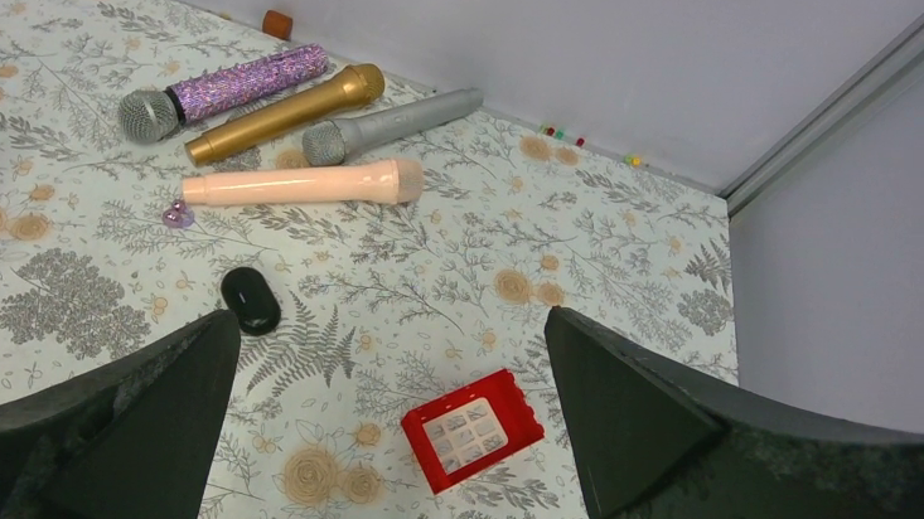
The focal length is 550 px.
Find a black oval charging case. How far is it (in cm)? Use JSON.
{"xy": [246, 291], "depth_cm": 46.9}
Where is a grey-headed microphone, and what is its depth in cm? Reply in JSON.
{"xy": [343, 135], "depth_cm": 55.8}
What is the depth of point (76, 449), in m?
0.075
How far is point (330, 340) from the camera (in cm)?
48.5
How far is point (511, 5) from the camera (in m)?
0.589
